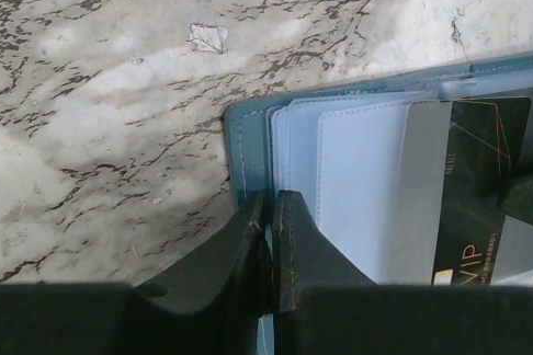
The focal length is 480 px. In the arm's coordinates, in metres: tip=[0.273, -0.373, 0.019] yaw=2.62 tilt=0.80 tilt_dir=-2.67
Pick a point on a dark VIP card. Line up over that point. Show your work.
Dark VIP card: at (489, 119)
Going straight down, the gripper lands at: (262, 194)
Gap right in the picture ≈ 0.089 m
Gap up in the picture ≈ 0.019 m
Picture right, in the arm's axes = (cos(yaw), sin(yaw)) = (cos(2.62), sin(2.62)) = (-0.867, 0.498)
Picture up, in the arm's axes = (-sin(yaw), cos(yaw)) = (-0.498, -0.867)
Move = gap right × picture right + gap up × picture up = 0.089 × (-0.867, 0.498) + 0.019 × (-0.498, -0.867) = (-0.087, 0.028) m
New position = tip + move = (0.273, -0.373) + (-0.087, 0.028) = (0.186, -0.345) m
Distance to move = √((-0.087)² + 0.028²) = 0.091 m
Lined up before moving (within 0.02 m)? 0.091 ≥ 0.02, so no
